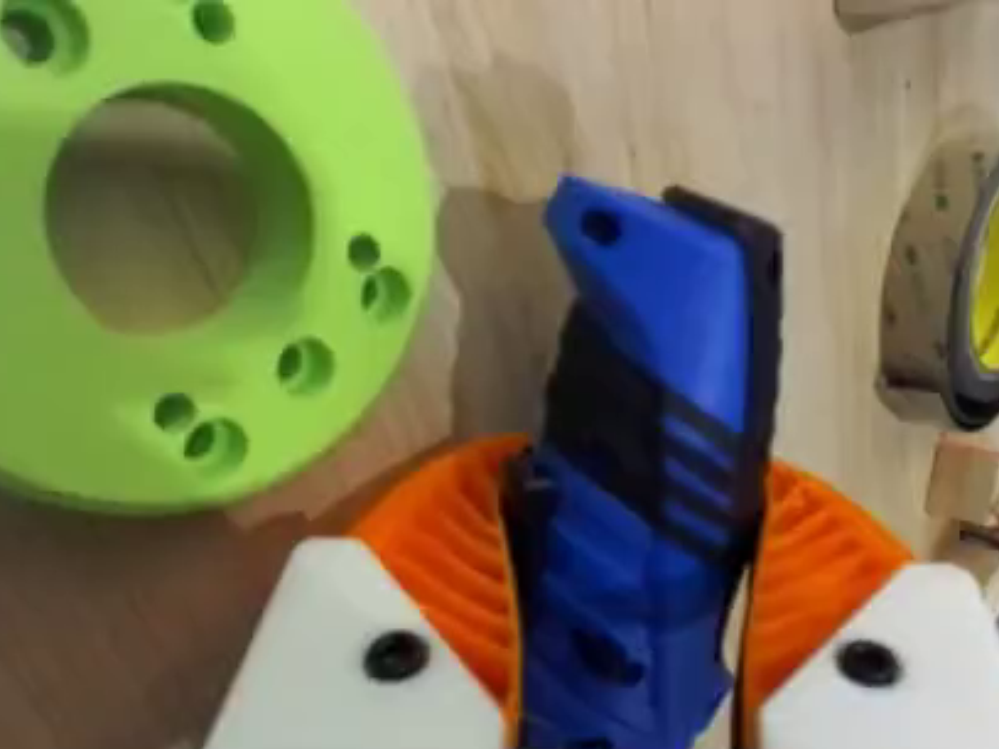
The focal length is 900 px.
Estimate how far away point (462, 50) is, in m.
0.178
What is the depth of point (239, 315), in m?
0.140
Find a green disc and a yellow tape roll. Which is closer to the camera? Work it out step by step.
Green disc: at (109, 418), depth ≈ 12.5 cm
Yellow tape roll: at (975, 246), depth ≈ 32.1 cm
Compare the depths: 12.5 < 32.1
Closer: green disc
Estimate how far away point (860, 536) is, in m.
0.163
